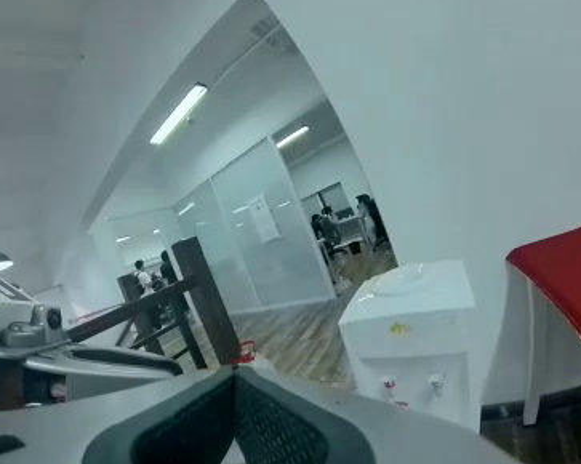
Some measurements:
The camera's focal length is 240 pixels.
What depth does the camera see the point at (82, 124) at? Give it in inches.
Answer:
The camera is 68.4 in from the point at (82, 124).
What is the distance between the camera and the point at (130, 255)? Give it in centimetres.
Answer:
363.6 cm.
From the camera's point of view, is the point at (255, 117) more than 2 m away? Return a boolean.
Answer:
true
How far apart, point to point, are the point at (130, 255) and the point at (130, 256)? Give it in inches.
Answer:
Roughly 1.2 in.
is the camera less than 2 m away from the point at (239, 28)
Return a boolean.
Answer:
true
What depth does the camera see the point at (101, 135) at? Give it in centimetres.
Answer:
The camera is 160.9 cm from the point at (101, 135).
